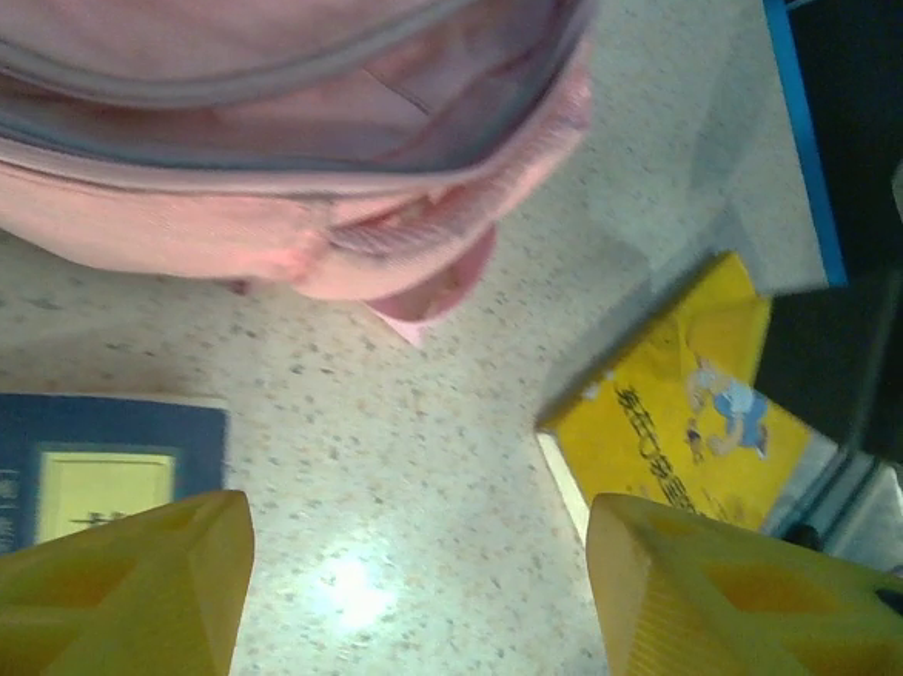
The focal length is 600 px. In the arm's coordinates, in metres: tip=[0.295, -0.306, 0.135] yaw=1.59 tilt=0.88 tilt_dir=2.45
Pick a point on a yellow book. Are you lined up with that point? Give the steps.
Yellow book: at (668, 425)
Going straight down, the gripper lands at: (228, 471)
Gap right in the image ~ 0.250 m
Gap up in the image ~ 0.004 m
Image right, in the arm's axes = (cos(yaw), sin(yaw)) = (cos(1.59), sin(1.59)) = (-0.019, 1.000)
Image up, in the arm's axes = (-sin(yaw), cos(yaw)) = (-1.000, -0.019)
Move = gap right * image right + gap up * image up = 0.250 * (-0.019, 1.000) + 0.004 * (-1.000, -0.019) = (-0.009, 0.250) m
Target = tip + move = (0.295, -0.306) + (-0.009, 0.250) = (0.286, -0.056) m
Length of the move = sqrt((-0.009)**2 + 0.250**2) = 0.250 m
Lined up (within 0.02 m)? 0.250 >= 0.02, so no
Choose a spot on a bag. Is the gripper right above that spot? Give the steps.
Bag: at (328, 137)
Going straight down, the gripper lands at: (228, 471)
Gap right in the image ~ 0.020 m
Gap up in the image ~ 0.094 m
Image right, in the arm's axes = (cos(yaw), sin(yaw)) = (cos(1.59), sin(1.59)) = (-0.019, 1.000)
Image up, in the arm's axes = (-sin(yaw), cos(yaw)) = (-1.000, -0.019)
Move = gap right * image right + gap up * image up = 0.020 * (-0.019, 1.000) + 0.094 * (-1.000, -0.019) = (-0.094, 0.018) m
Target = tip + move = (0.295, -0.306) + (-0.094, 0.018) = (0.201, -0.288) m
Length of the move = sqrt((-0.094)**2 + 0.018**2) = 0.096 m
Lined up (within 0.02 m)? 0.096 >= 0.02, so no
